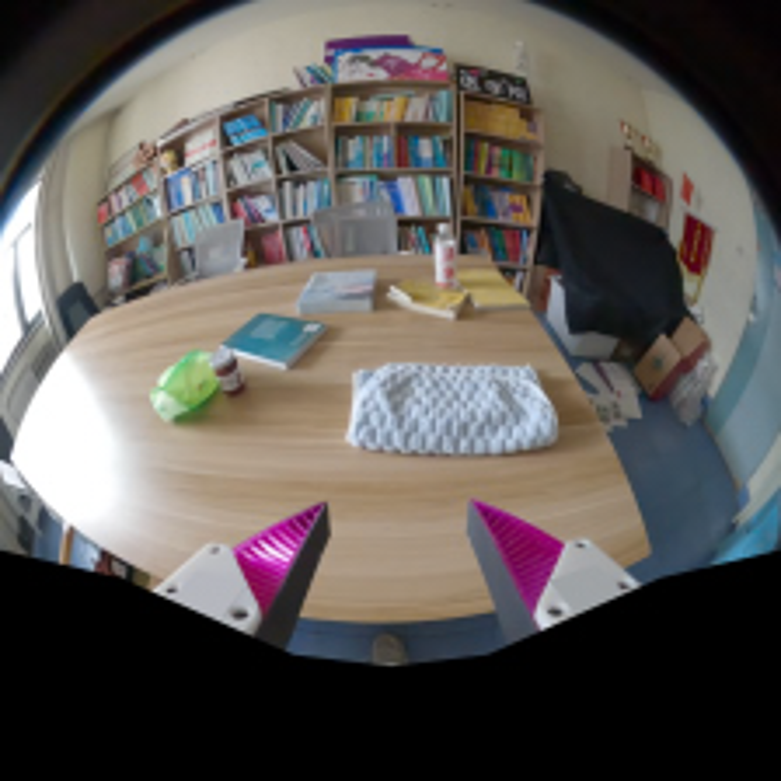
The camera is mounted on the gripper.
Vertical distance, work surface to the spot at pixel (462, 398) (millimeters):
34
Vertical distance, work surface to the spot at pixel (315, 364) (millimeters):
0
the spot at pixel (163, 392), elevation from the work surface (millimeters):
76
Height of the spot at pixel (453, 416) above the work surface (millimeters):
36
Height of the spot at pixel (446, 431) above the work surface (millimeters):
29
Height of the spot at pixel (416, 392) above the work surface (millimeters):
35
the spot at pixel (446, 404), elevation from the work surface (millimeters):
36
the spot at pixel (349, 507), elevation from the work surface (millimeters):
0
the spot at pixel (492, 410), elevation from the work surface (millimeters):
42
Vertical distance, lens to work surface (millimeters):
410
